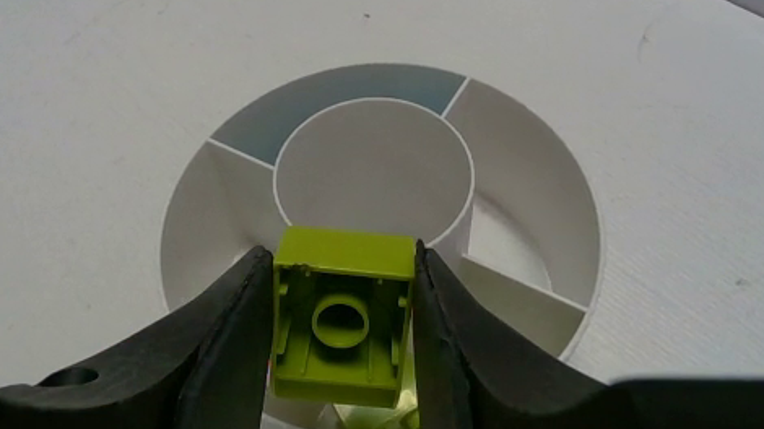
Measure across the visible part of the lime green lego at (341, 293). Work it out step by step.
True span ≈ 3.9 cm
Edge pixels: (333, 401), (347, 231)
Apparent span = √((347 − 333)² + (401 − 231)²) = 171 px
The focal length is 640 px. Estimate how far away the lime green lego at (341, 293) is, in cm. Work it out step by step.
Depth = focal length × true span ÷ apparent span = 640 × 3.9 ÷ 171 = 14.6 cm
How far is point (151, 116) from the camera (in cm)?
37.6
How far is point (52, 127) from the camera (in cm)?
37.5
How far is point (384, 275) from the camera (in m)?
0.139
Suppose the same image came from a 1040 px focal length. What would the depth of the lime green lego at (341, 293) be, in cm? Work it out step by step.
Depth = focal length × true span ÷ apparent span = 1040 × 3.9 ÷ 171 = 23.7 cm
